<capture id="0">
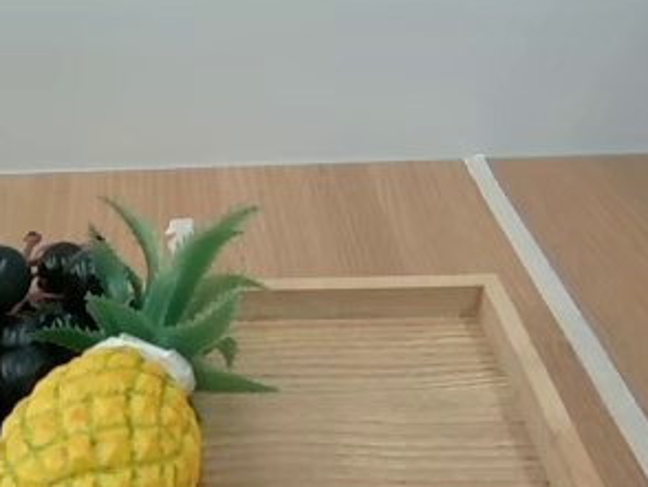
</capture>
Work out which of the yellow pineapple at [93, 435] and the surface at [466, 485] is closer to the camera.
yellow pineapple at [93, 435]

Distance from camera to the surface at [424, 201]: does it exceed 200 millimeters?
yes

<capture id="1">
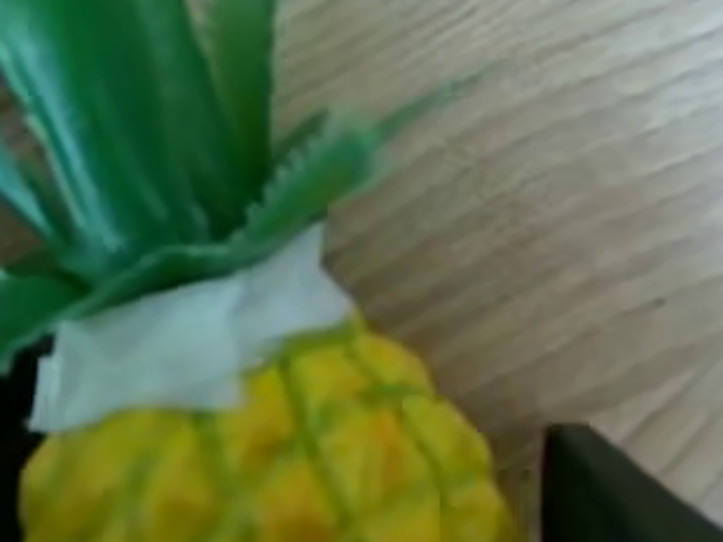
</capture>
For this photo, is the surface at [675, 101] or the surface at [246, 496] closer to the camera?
surface at [246, 496]

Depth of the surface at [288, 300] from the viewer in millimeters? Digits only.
97

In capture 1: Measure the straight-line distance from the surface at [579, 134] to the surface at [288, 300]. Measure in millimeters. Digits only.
54

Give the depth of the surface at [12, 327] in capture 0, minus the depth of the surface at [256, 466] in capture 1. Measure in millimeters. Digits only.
183

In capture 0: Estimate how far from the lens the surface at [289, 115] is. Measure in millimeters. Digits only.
477

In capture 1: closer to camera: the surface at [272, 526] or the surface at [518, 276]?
surface at [272, 526]

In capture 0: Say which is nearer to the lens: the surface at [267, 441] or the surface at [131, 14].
surface at [267, 441]

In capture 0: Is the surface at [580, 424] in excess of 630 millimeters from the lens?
no

